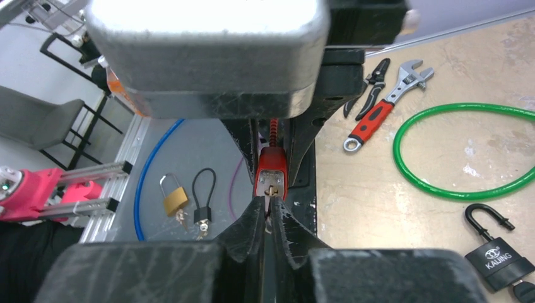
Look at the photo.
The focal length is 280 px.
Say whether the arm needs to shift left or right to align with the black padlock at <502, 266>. right
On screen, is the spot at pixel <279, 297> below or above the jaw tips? below
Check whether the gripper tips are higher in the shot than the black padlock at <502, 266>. yes
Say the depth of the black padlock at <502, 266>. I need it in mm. 331 millimeters
